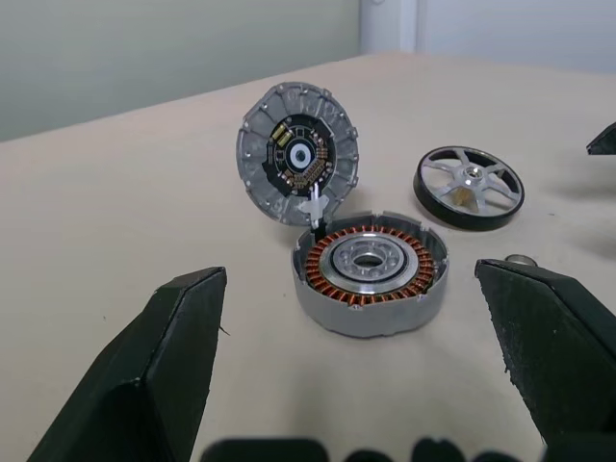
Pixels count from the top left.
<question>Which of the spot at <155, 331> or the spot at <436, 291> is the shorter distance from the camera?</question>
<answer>the spot at <155, 331></answer>
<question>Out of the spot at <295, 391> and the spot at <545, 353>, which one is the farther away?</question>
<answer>the spot at <295, 391></answer>
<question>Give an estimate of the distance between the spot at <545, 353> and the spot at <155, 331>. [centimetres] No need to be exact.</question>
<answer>7 cm</answer>
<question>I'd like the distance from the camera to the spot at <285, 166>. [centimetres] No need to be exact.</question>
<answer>20 cm</answer>
